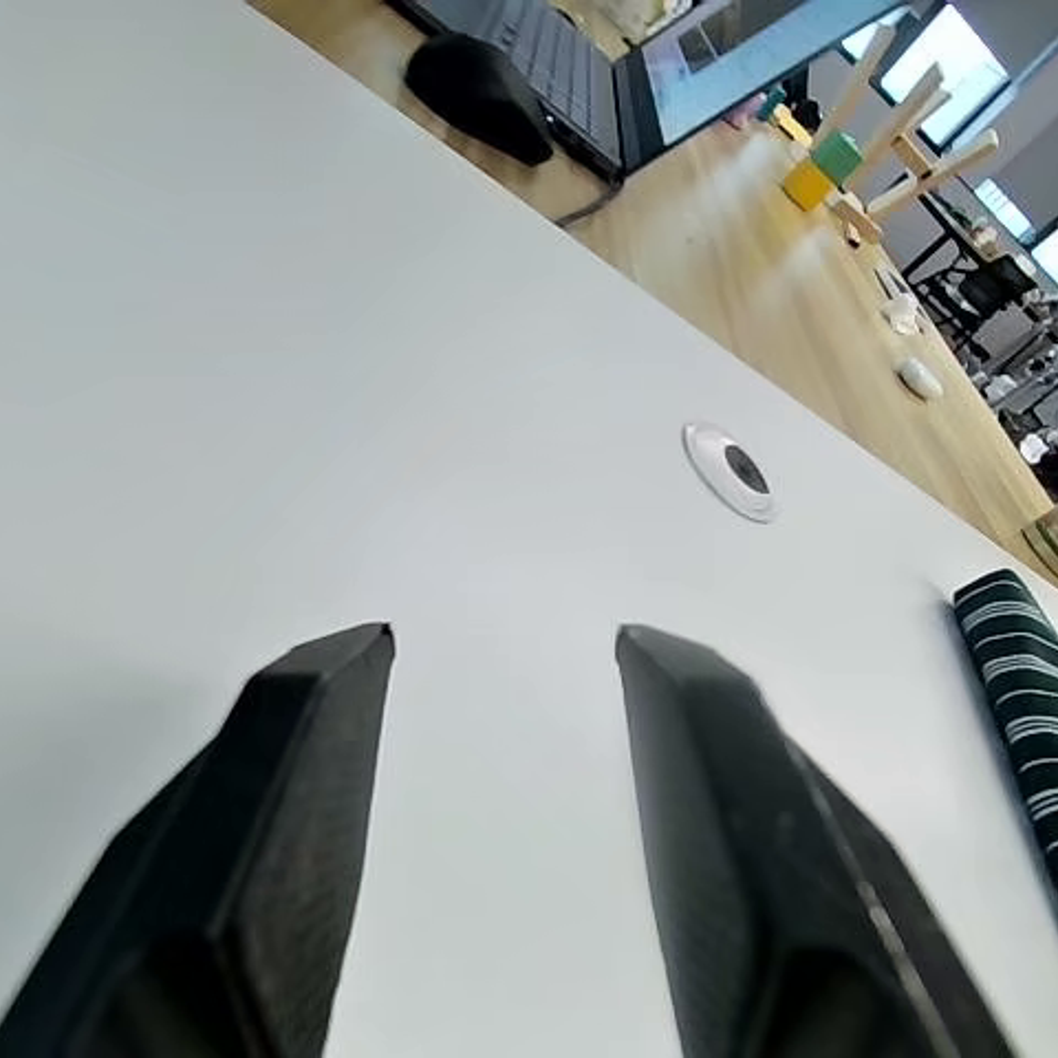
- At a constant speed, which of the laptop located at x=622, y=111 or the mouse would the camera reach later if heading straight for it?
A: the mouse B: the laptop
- B
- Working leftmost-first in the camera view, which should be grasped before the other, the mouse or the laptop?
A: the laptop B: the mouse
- B
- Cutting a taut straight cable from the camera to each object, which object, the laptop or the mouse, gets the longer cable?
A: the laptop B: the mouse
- A
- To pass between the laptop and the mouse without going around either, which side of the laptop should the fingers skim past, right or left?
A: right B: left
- B
